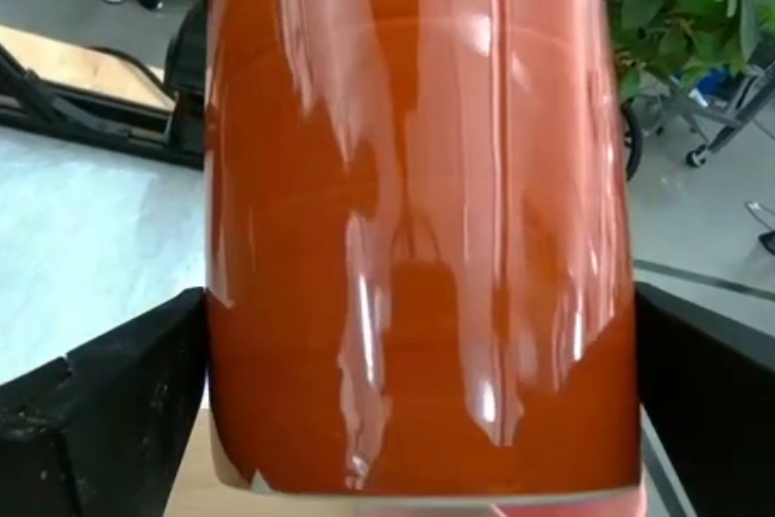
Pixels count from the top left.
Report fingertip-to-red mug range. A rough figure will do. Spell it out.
Four centimetres
